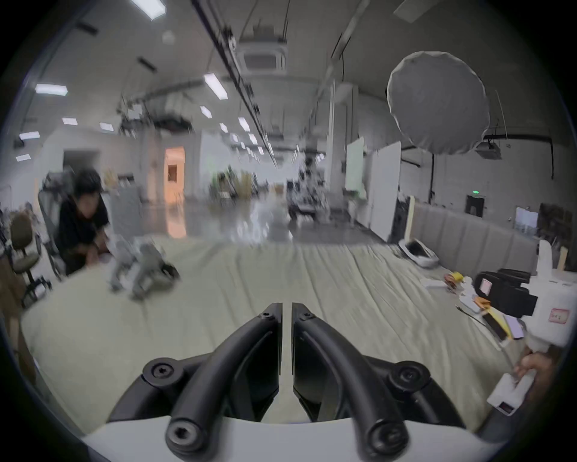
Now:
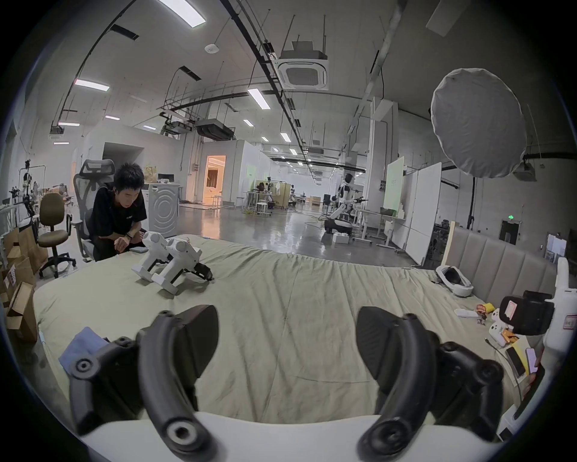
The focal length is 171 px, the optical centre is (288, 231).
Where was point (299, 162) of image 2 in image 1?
[260, 149]
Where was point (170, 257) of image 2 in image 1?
[136, 261]
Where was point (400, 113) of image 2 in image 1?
[360, 95]
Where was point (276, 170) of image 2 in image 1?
[236, 159]
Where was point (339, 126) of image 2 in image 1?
[298, 111]
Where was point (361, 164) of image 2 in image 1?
[322, 148]
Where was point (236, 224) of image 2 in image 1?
[201, 219]
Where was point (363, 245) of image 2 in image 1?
[329, 227]
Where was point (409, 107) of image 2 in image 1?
[370, 89]
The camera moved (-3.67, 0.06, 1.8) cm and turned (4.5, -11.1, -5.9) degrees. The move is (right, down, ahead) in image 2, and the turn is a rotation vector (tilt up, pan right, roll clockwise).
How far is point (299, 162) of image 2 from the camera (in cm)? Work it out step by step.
Same point in image 1: (260, 149)
Lens distortion: too large to triangulate
Depth by eye ≈ 684.0 cm
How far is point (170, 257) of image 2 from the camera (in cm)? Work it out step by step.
Same point in image 1: (136, 261)
Lens distortion: too large to triangulate
Depth by eye ≈ 58.0 cm
